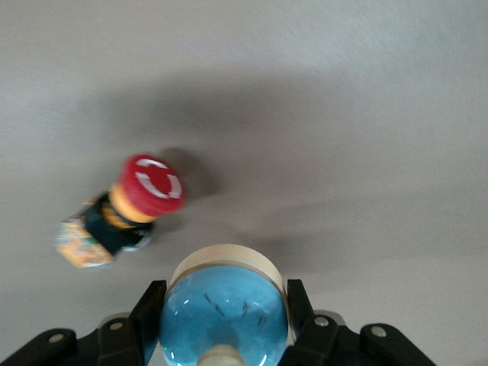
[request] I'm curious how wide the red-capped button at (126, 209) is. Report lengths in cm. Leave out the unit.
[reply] 3.9
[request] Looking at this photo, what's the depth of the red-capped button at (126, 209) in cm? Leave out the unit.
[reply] 16.2
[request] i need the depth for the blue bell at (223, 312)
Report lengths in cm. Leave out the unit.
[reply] 11.4
